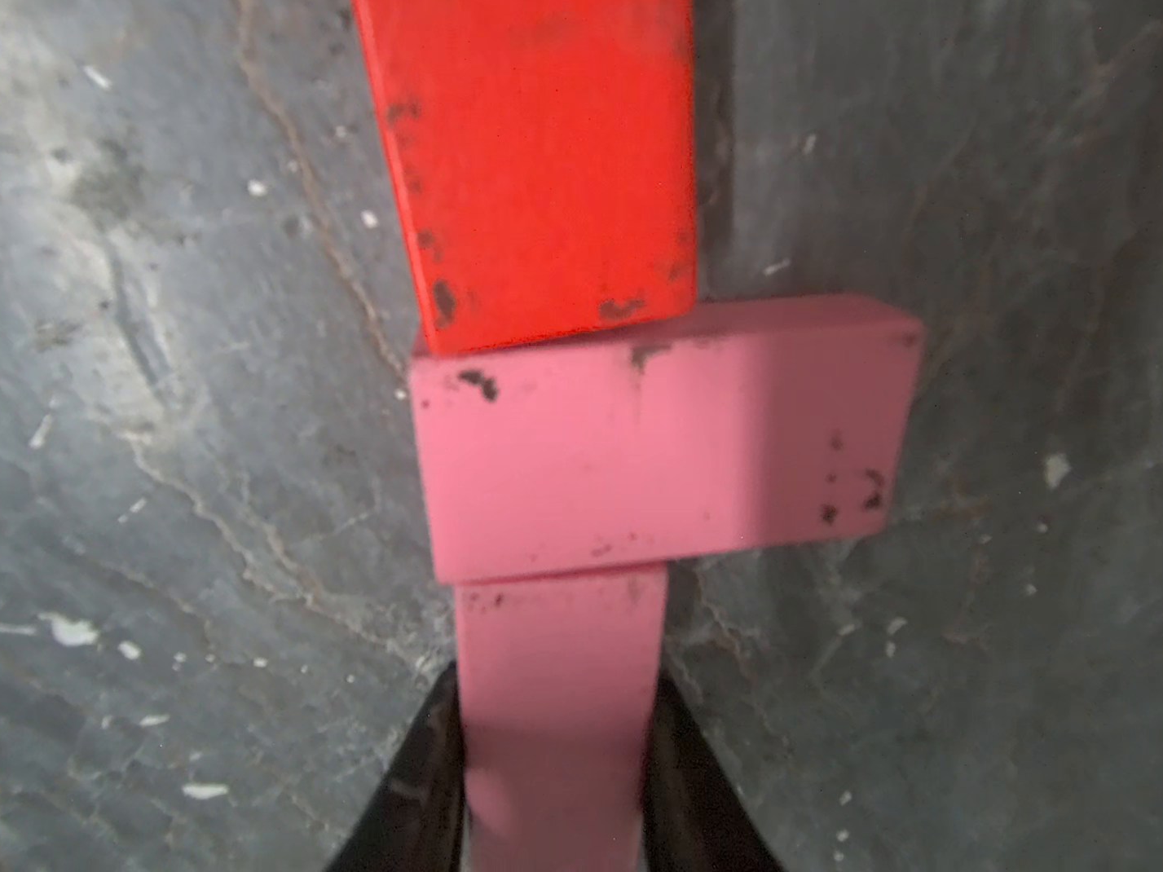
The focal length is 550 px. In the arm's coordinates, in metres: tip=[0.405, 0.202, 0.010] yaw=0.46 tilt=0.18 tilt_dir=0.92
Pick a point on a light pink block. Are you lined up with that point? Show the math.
Light pink block: at (560, 640)
Where the gripper would land: (563, 697)
Offset right in the picture ≈ -0.003 m
Offset up in the picture ≈ 0.027 m
Picture right, in the arm's axes = (cos(yaw), sin(yaw)) = (cos(0.46), sin(0.46)) = (0.896, 0.444)
Picture up, in the arm's axes = (-sin(yaw), cos(yaw)) = (-0.444, 0.896)
Move = offset right × picture right + offset up × picture up = -0.003 × (0.896, 0.444) + 0.027 × (-0.444, 0.896) = (-0.015, 0.023) m
Target = tip + move = (0.405, 0.202) + (-0.015, 0.023) = (0.390, 0.225) m
Distance to move = √((-0.015)² + 0.023²) = 0.027 m
Lined up (within 0.02 m)? 0.027 ≥ 0.02, so no
